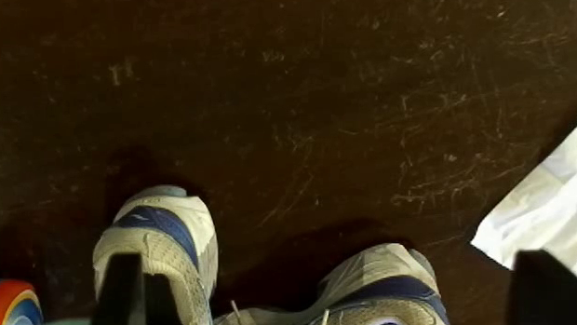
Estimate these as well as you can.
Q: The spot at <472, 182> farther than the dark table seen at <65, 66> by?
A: About 10.3 centimeters.
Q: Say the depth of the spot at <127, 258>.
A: About 14.4 centimeters.
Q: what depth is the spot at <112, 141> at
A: About 54.1 centimeters.
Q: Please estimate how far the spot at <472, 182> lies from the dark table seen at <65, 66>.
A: About 35.6 centimeters.
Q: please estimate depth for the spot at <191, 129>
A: About 55.0 centimeters.
